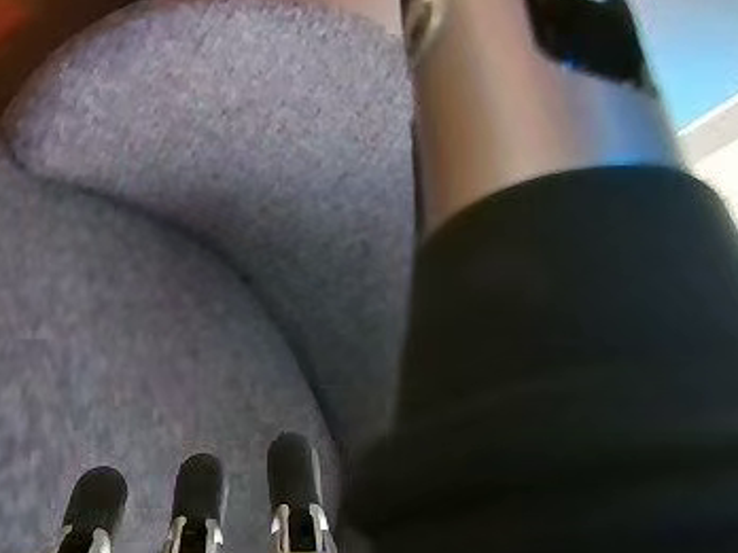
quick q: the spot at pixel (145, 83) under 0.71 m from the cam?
yes

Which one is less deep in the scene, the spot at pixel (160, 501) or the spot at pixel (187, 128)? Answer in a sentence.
Between the spot at pixel (187, 128) and the spot at pixel (160, 501), the nearer to the camera turns out to be the spot at pixel (160, 501).

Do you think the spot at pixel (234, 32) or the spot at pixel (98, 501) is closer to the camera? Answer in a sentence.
Of the spot at pixel (234, 32) and the spot at pixel (98, 501), nearest the camera position is the spot at pixel (98, 501).

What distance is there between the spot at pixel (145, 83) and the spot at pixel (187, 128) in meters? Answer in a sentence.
The segment joining the spot at pixel (145, 83) and the spot at pixel (187, 128) has a length of 0.067 m.

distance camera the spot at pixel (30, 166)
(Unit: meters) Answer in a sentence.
The scene depth at the spot at pixel (30, 166) is 0.543 m.

